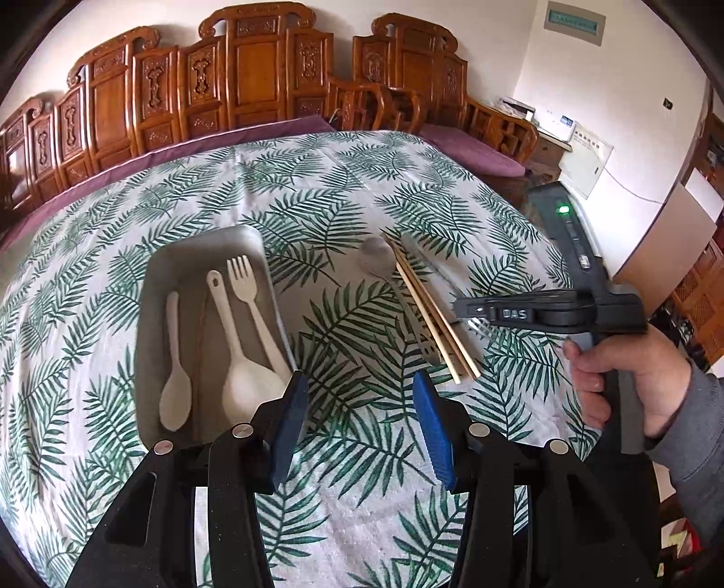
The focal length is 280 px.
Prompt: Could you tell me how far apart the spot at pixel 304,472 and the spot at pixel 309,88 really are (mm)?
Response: 1371 mm.

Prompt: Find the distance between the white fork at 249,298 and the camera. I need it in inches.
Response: 10 in.

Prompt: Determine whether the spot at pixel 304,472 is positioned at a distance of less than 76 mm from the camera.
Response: No.

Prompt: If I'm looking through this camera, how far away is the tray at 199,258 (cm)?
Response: 25 cm.

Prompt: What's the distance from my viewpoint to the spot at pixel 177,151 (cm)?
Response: 77 cm.

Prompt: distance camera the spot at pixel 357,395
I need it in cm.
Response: 22 cm.

